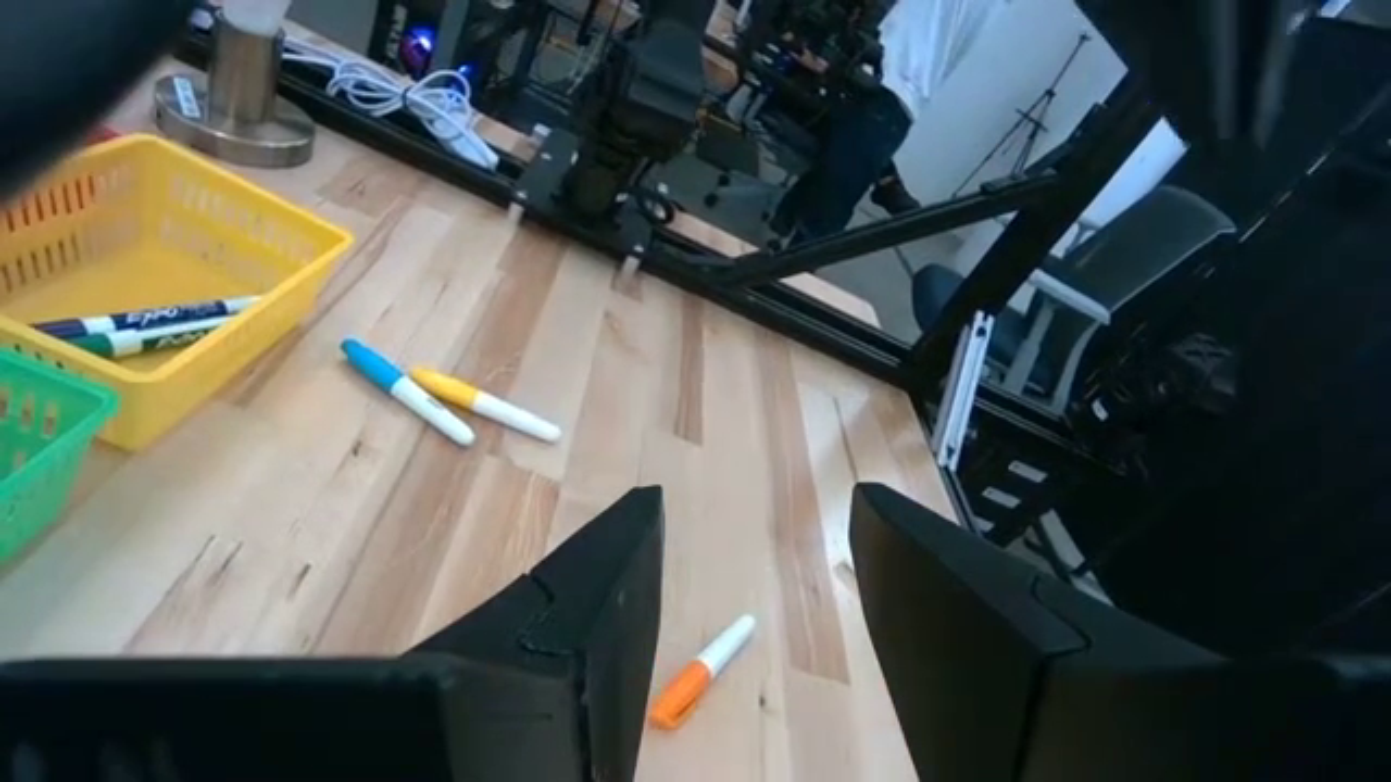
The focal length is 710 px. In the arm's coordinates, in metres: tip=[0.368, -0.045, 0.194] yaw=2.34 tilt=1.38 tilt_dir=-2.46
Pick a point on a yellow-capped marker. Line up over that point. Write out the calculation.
Yellow-capped marker: pixel (446, 387)
Spot straight below the gripper: below the image
Error right in the image ≈ -0.086 m
Error up in the image ≈ 0.249 m
Image right, in the arm's axes = (cos(yaw), sin(yaw)) = (cos(2.34), sin(2.34)) = (-0.696, 0.718)
Image up, in the arm's axes = (-sin(yaw), cos(yaw)) = (-0.718, -0.696)
Move = error right × image right + error up × image up = -0.086 × (-0.696, 0.718) + 0.249 × (-0.718, -0.696) = (-0.119, -0.235) m
Target = tip + move = (0.368, -0.045) + (-0.119, -0.235) = (0.249, -0.280) m
Length of the move = √((-0.119)² + (-0.235)²) = 0.263 m
Lined up already (within 0.02 m)? 0.263 ≥ 0.02, so no
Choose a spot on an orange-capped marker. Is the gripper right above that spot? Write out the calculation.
Orange-capped marker: pixel (679, 698)
Spot straight below the gripper: below the image
Error right in the image ≈ 0.067 m
Error up in the image ≈ 0.114 m
Image right, in the arm's axes = (cos(yaw), sin(yaw)) = (cos(2.34), sin(2.34)) = (-0.696, 0.718)
Image up, in the arm's axes = (-sin(yaw), cos(yaw)) = (-0.718, -0.696)
Move = error right × image right + error up × image up = 0.067 × (-0.696, 0.718) + 0.114 × (-0.718, -0.696) = (-0.128, -0.031) m
Target = tip + move = (0.368, -0.045) + (-0.128, -0.031) = (0.240, -0.076) m
Length of the move = √((-0.128)² + (-0.031)²) = 0.132 m
Lined up (within 0.02 m)? 0.132 ≥ 0.02, so no
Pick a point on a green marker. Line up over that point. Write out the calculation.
Green marker: pixel (138, 339)
Spot straight below the gripper: below the image
Error right in the image ≈ -0.214 m
Error up in the image ≈ 0.199 m
Image right, in the arm's axes = (cos(yaw), sin(yaw)) = (cos(2.34), sin(2.34)) = (-0.696, 0.718)
Image up, in the arm's axes = (-sin(yaw), cos(yaw)) = (-0.718, -0.696)
Move = error right × image right + error up × image up = -0.214 × (-0.696, 0.718) + 0.199 × (-0.718, -0.696) = (0.006, -0.292) m
Target = tip + move = (0.368, -0.045) + (0.006, -0.292) = (0.374, -0.337) m
Length of the move = √(0.006² + (-0.292)²) = 0.292 m
Lined up already (within 0.02 m)? 0.292 ≥ 0.02, so no
